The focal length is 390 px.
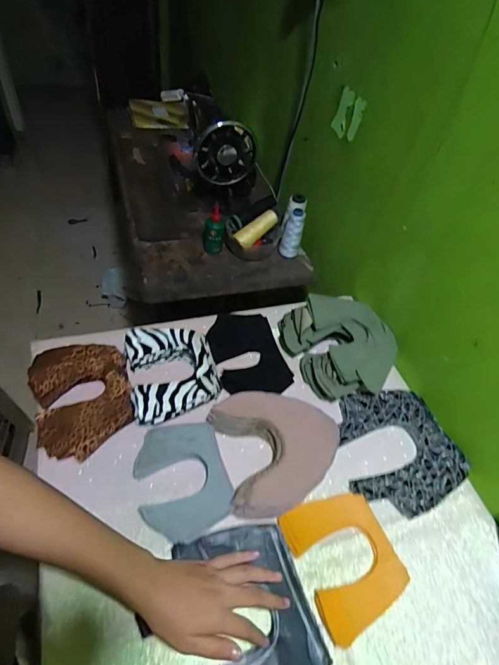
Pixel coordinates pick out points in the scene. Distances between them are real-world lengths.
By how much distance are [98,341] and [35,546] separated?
0.36 metres

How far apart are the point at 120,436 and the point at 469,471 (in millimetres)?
525

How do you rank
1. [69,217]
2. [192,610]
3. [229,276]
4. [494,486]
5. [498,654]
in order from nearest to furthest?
[192,610] → [498,654] → [494,486] → [229,276] → [69,217]

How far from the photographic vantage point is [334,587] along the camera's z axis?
49.6cm

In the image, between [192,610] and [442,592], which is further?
[442,592]

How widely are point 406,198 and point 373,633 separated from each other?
61.8 cm

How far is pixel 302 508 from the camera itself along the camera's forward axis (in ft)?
1.77

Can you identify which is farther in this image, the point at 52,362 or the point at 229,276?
the point at 229,276

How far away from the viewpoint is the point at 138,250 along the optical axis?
0.86 m

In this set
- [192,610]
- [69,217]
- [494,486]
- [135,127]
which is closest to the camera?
[192,610]

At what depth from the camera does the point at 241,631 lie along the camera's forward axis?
0.39 meters

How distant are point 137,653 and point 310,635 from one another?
0.626 ft

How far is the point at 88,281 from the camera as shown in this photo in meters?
1.70

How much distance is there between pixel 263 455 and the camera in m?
0.60

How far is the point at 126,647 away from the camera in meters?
0.44

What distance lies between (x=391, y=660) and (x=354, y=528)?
138mm

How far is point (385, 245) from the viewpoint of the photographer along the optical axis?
72.5 cm

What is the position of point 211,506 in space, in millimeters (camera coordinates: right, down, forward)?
(-50, 229, 523)

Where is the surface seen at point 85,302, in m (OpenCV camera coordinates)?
(-0.680, -0.124, 1.640)

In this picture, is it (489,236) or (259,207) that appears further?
(259,207)

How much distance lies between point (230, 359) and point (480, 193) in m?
0.45

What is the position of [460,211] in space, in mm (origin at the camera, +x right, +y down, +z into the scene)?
(305, -176, 568)

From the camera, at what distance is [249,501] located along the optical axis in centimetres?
51.5
